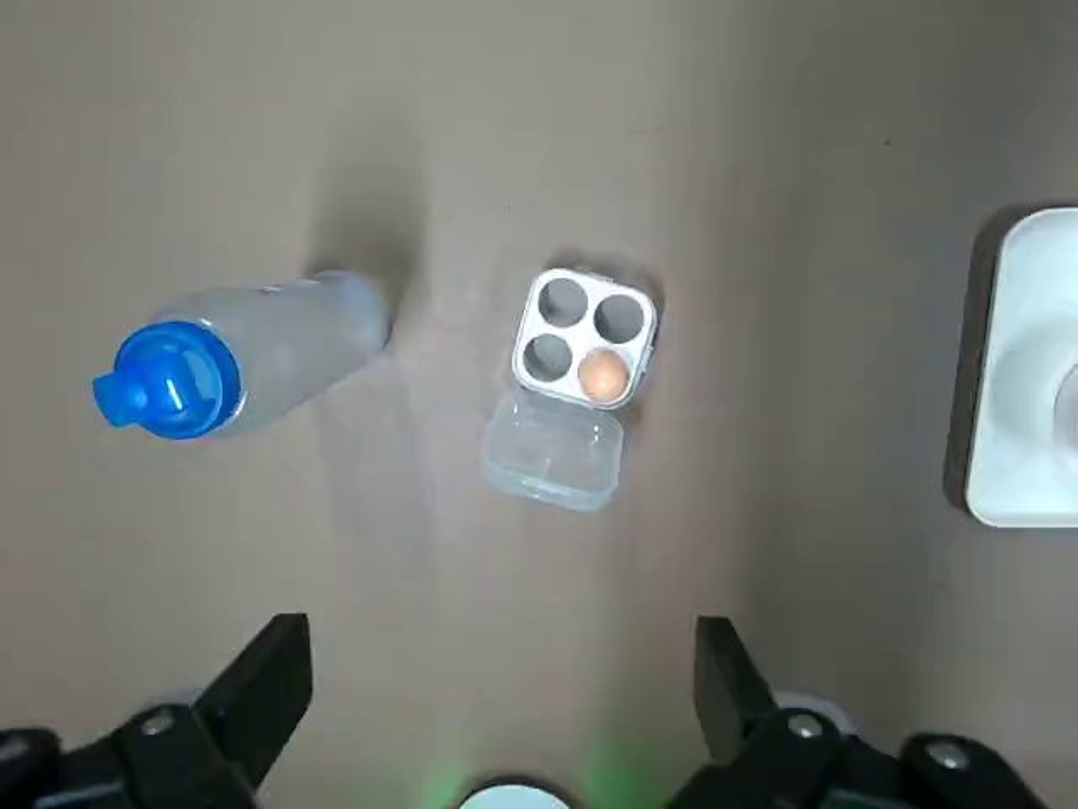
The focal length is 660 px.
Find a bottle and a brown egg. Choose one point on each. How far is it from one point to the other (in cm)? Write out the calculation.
Bottle: pixel (223, 361), depth ≈ 34.4 cm
Brown egg: pixel (603, 375), depth ≈ 51.4 cm
Offset in the image plane ≈ 21.7 cm
Depth offset = 51.4 − 34.4 = 17.0 cm
Distance = √(offset in the image plane² + depth offset²) = √(21.7² + 17.0²) = 27.6 cm
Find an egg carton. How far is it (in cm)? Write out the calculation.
Position in the image: (578, 312)
Edges: (520, 320), (648, 357)
Apparent size = √((648 − 520)² + (357 − 320)²) = 133 px
Actual size ≈ 10.8 cm
Depth = focal length × actual size / apparent size = 660 × 10.8 / 133 = 53.6 cm
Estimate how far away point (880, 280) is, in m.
0.53
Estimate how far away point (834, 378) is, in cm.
55.2
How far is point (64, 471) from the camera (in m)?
0.63
